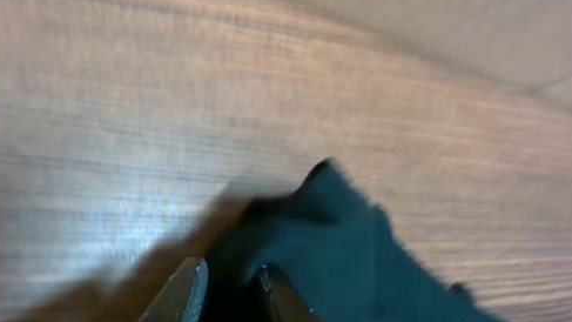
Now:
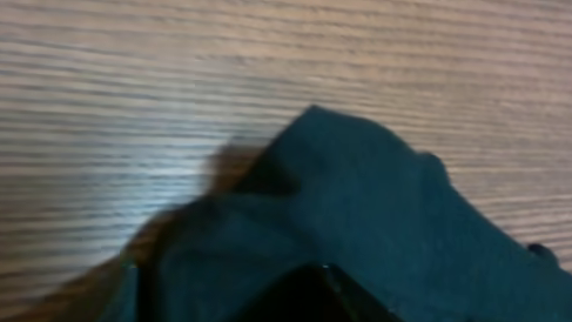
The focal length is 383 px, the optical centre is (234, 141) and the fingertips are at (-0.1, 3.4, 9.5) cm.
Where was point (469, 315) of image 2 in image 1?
out of view
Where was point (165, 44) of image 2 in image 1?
[177, 104]
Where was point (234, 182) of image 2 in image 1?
[233, 222]
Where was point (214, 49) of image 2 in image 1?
[214, 110]
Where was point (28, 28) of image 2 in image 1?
[73, 88]
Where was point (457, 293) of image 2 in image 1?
[399, 320]
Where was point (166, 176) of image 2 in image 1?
[172, 211]
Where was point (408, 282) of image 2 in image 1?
[355, 306]
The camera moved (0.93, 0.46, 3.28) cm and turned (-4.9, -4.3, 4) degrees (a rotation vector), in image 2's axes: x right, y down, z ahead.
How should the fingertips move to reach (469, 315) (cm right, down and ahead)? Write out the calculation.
Same point in image 1: out of view, so can't triangulate
Estimated depth ≈ 13.1 cm
Right of the camera = (x − centre x) × depth / focal length = (469 − 234) × 13.1 / 383 = 8.0 cm
Down from the camera = (y − centre y) × depth / focal length = (315 − 141) × 13.1 / 383 = 6.0 cm
From the fingertips = (right, down, depth) − fingertips = (8.0, 6.0, 13.1) − (-0.1, 3.4, 9.5) = (8.1, 2.6, 3.6) cm
Is that point where the fingertips would close? no
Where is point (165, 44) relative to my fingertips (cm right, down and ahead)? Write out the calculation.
Same point in image 1: (177, 104)
Lens distortion: small
Corrected for the turn = (177, 104) rotated by (4.9, 4.3, -4) degrees = (202, 74)
Disparity in x = 202 − 165 = 37 px
Pixels from centre = 202 − 234 = -32 px
Depth = (focal length × move right − pixels from centre × move ahead) / disparity = (383 × 0.93 − (-32) × 3.28) / 37 = (356.19 − (-104.96)) / 37 = 461.15 / 37 = 12.5 cm
Right of the camera = (x − centre x) × depth / focal length = (165 − 234) × 12.5 / 383 = -2.3 cm
Down from the camera = (y − centre y) × depth / focal length = (44 − 141) × 12.5 / 383 = -3.2 cm
From the fingertips = (right, down, depth) − fingertips = (-2.3, -3.2, 12.5) − (-0.1, 3.4, 9.5) = (-2.2, -6.6, 3.0) cm
Is that point where the fingertips would close? no
